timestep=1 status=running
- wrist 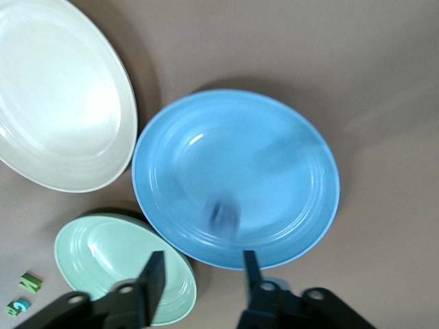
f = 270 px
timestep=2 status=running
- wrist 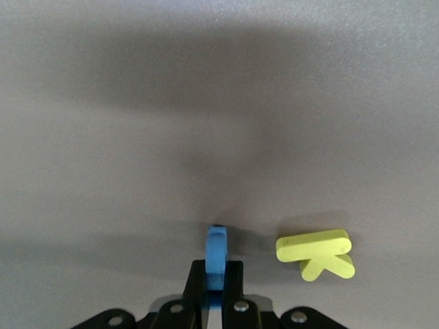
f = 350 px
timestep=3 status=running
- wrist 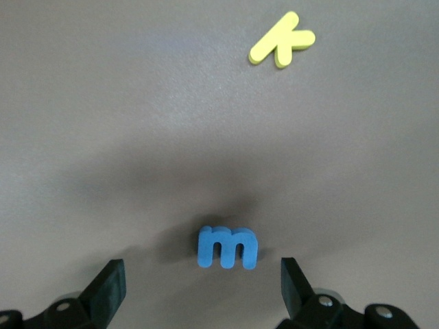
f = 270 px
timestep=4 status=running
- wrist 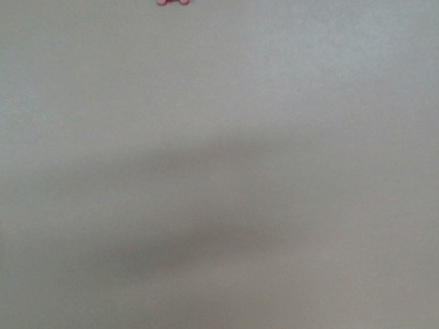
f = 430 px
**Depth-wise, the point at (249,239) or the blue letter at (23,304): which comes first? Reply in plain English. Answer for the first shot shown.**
Looks like the point at (249,239).

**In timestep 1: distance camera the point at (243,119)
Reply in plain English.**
About 23.6 centimetres from the camera.

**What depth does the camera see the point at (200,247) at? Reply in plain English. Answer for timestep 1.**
About 29.5 centimetres.

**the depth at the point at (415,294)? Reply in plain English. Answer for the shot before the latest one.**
17.5 centimetres or so.

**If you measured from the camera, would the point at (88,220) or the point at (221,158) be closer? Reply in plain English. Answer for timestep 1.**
the point at (221,158)

